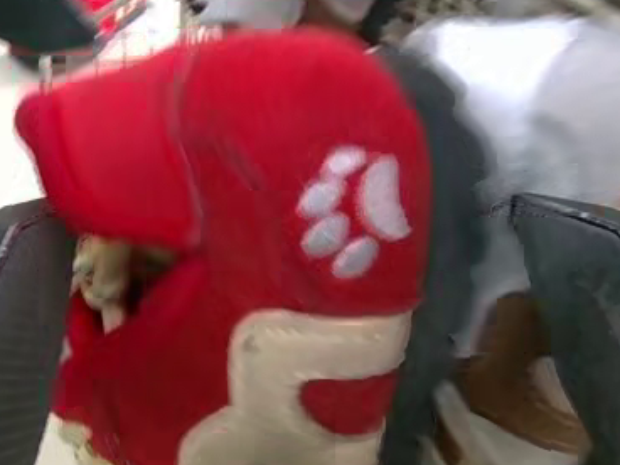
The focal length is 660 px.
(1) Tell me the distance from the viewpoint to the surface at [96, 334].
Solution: Somewhere near 0.110 m.
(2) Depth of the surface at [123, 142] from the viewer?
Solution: It's about 0.089 m away.
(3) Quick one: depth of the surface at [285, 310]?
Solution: That's 0.091 m.
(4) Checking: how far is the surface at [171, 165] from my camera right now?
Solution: I'd estimate 0.089 m.
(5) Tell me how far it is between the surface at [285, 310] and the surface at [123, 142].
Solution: Close to 0.032 m.
